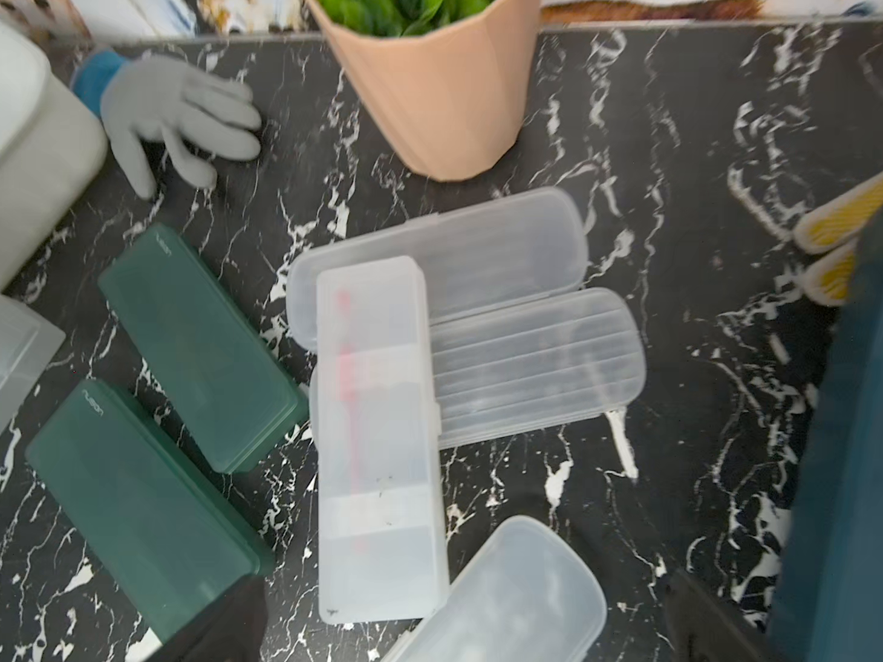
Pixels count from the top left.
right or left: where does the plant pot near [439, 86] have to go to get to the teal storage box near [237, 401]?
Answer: left
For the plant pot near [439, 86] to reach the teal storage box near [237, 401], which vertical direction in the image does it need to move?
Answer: down
